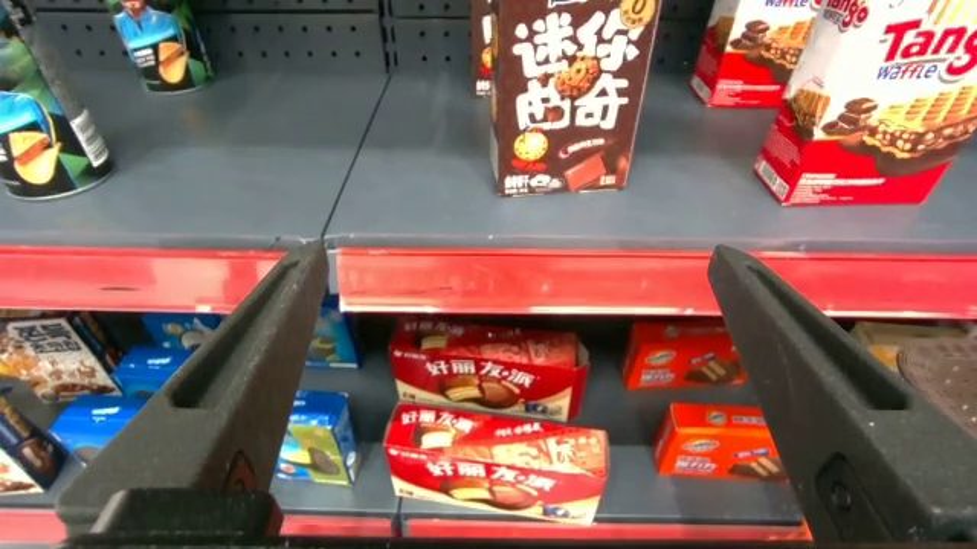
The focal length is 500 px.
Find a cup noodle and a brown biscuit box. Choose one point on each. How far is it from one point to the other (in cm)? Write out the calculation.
Cup noodle: at (877, 116), depth: about 28.9 cm
Brown biscuit box: at (571, 44), depth: about 27.4 cm
Offset across the image: about 18.8 cm
Depth offset = 28.9 - 27.4 = 1.5 cm
Straight-line distance = sqrt(offset across the image^2 + depth offset^2) = sqrt(18.8^2 + 1.5^2) = 18.9 cm
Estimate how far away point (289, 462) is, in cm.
56.9
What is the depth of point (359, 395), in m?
0.669
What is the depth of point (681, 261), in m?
0.290
